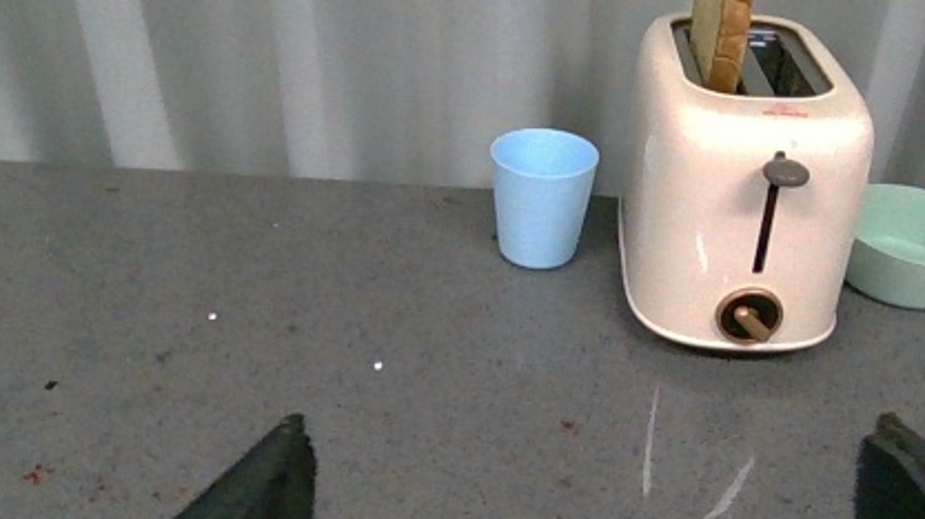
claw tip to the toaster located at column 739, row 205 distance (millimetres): 432
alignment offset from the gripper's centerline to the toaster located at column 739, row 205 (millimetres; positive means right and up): (130, -158)
